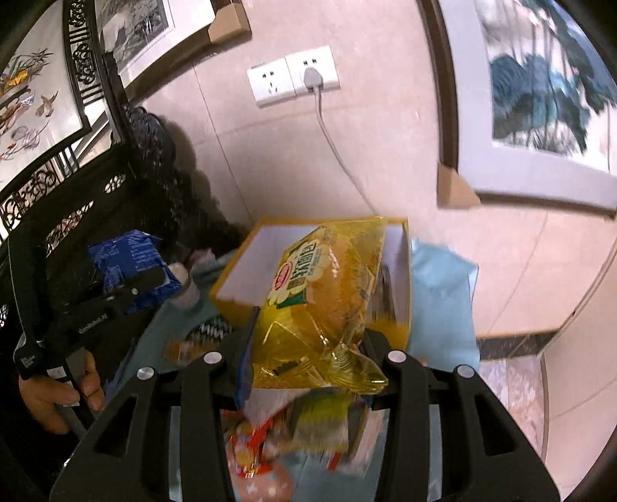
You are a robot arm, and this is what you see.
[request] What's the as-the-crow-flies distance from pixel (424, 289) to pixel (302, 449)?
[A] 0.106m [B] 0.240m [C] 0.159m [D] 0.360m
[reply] [D] 0.360m
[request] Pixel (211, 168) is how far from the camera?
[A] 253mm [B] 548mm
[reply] [B] 548mm
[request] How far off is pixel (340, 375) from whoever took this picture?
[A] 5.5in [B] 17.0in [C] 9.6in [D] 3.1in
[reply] [D] 3.1in
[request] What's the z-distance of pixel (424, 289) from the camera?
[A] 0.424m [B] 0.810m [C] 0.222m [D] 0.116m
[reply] [A] 0.424m
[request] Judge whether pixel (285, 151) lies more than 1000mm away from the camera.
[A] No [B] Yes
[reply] [A] No
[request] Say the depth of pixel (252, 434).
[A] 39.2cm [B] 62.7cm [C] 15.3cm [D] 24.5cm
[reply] [D] 24.5cm
